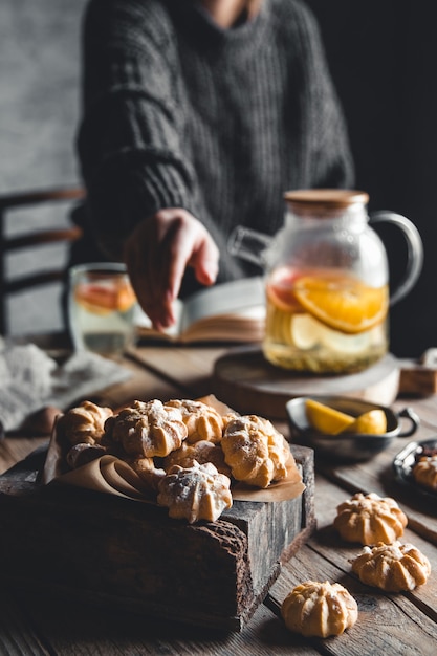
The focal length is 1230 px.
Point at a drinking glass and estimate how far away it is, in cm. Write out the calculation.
Location: (102, 308)
Edges: (95, 263), (107, 355)
Span in pixels = sqrt((107 - 95)^2 + (355 - 263)^2) = 93 px
Real span ≈ 10.6 cm
Distance from the camera = focal length * real span / span in pixels = 1230 * 10.6 / 93 = 140.2 cm
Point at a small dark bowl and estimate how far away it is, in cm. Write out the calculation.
Location: (347, 439)
Edges: (289, 425), (415, 431)
Span in pixels = sqrt((415 - 289)^2 + (431 - 425)^2) = 126 px
Real span ≈ 11.4 cm
Distance from the camera = focal length * real span / span in pixels = 1230 * 11.4 / 126 = 111.3 cm
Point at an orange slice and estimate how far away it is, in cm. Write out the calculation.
Location: (343, 302)
Edges: (295, 288), (386, 313)
Span in pixels = sqrt((386 - 295)^2 + (313 - 288)^2) = 94 px
Real span ≈ 9.6 cm
Distance from the camera = focal length * real span / span in pixels = 1230 * 9.6 / 94 = 125.6 cm
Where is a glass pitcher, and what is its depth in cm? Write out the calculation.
Location: (328, 282)
Edges: (324, 372), (332, 190)
Span in pixels = sqrt((332 - 324)^2 + (372 - 190)^2) = 182 px
Real span ≈ 18.9 cm
Distance from the camera = focal length * real span / span in pixels = 1230 * 18.9 / 182 = 127.7 cm
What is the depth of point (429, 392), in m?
1.321
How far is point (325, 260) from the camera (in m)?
1.278
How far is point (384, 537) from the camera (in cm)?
98.8
